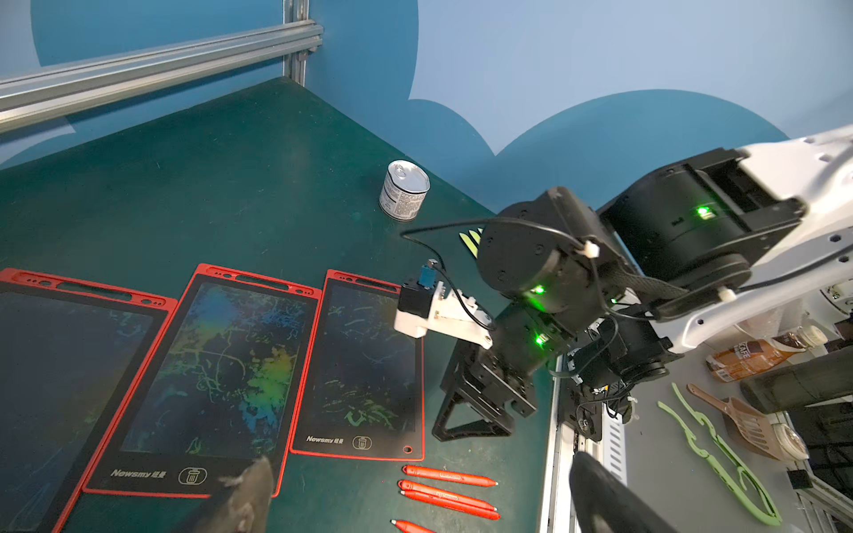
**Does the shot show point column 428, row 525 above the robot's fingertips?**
No.

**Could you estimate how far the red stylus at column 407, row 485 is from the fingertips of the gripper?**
The gap is 26.0 cm.

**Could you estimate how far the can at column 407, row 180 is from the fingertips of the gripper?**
The gap is 44.5 cm.

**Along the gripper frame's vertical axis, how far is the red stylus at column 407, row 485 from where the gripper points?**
The gripper should go 22.5 cm down.

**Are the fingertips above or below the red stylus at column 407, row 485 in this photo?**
The fingertips appear above the red stylus at column 407, row 485 in the photo.

